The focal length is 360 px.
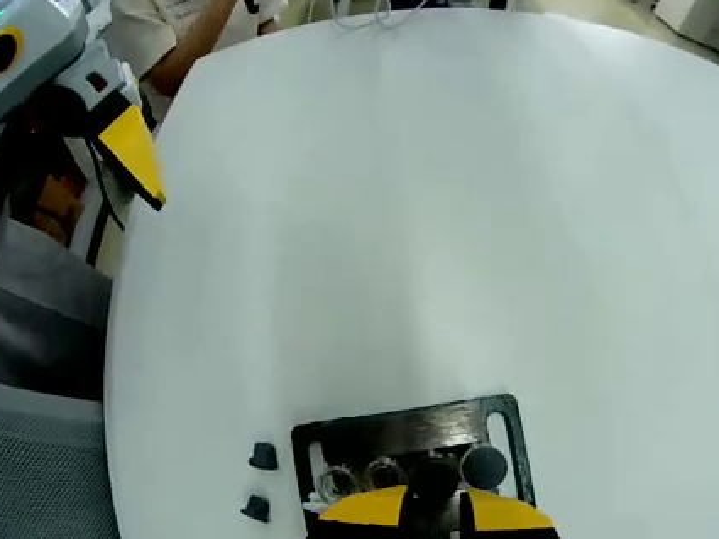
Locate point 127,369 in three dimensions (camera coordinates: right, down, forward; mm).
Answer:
(-196, 71, 245)

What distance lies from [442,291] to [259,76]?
0.339 m

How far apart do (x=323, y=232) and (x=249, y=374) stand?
0.113 meters

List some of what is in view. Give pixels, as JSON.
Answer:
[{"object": "dark rubber stopper", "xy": [430, 482]}]

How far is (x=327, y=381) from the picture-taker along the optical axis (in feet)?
0.709

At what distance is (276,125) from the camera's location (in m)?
0.327

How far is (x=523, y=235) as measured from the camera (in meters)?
0.239

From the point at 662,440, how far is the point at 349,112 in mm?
376

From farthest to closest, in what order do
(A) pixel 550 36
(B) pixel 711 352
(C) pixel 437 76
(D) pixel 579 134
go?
1. (A) pixel 550 36
2. (C) pixel 437 76
3. (D) pixel 579 134
4. (B) pixel 711 352

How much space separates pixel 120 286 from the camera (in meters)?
0.280

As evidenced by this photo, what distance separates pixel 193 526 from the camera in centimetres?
18.6

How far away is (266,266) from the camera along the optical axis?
0.849 feet

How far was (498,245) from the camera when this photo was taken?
23.8 cm

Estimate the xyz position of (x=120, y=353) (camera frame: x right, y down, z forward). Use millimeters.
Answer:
(-207, 61, 252)

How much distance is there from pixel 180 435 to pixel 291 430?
92 millimetres

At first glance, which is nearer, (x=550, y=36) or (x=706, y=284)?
(x=706, y=284)

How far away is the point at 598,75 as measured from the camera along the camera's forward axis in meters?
0.320

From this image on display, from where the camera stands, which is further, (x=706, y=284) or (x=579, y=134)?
(x=579, y=134)
